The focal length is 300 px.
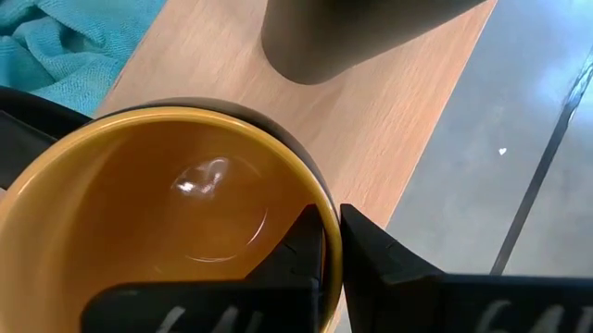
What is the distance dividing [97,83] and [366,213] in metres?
0.253

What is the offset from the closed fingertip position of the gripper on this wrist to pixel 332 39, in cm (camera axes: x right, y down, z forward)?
(0.1, -7.1, 1.3)

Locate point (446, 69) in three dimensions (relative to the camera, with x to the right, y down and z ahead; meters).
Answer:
(0.107, -0.074, 0.223)

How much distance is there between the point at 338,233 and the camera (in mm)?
86

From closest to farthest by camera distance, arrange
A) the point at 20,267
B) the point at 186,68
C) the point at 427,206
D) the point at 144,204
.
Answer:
the point at 20,267, the point at 144,204, the point at 186,68, the point at 427,206

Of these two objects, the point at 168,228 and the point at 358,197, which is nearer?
the point at 168,228

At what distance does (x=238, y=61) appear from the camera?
18.6cm

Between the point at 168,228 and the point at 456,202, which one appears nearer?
the point at 168,228

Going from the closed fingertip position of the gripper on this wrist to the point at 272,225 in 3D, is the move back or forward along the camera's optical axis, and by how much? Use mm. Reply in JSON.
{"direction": "forward", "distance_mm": 32}

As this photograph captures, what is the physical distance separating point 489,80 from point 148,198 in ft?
5.818

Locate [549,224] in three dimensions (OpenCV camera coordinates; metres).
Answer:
(1.414, 0.321, 1.709)

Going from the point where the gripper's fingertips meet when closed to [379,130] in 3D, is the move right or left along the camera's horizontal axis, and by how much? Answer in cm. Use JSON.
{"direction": "right", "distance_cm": 4.3}

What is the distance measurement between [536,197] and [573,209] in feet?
1.031

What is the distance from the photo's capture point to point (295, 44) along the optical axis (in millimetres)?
144

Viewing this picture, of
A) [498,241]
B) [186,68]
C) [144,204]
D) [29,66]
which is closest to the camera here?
[144,204]

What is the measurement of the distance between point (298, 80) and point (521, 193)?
1.881 m

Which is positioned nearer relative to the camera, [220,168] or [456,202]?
[220,168]

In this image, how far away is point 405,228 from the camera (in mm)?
1424

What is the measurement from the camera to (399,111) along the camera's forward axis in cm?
21.5

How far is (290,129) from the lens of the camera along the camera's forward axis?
195 mm

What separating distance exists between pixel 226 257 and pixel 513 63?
1910 millimetres

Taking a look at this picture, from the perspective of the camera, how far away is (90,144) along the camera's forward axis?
0.086 m

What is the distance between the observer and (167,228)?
13.7cm

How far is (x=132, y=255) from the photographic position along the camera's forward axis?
0.415 ft

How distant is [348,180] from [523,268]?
1975mm

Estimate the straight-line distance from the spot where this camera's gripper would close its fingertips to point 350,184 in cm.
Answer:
10.0

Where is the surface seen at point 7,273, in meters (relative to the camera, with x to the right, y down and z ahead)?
(-0.083, 0.030, 0.084)
